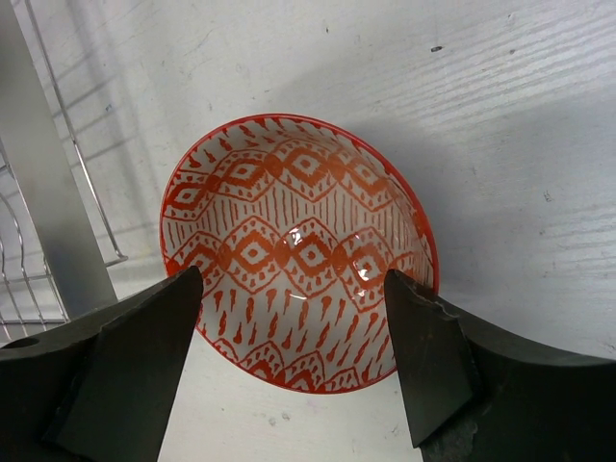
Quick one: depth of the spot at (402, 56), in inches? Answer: About 6.3 inches
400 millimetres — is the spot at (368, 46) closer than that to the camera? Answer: Yes
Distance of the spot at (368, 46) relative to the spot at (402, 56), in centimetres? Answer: About 1.7 centimetres
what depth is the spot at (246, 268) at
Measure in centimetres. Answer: About 19.1 centimetres
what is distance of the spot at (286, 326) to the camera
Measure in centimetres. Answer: About 18.5 centimetres
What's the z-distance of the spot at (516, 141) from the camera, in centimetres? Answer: About 14.7 centimetres
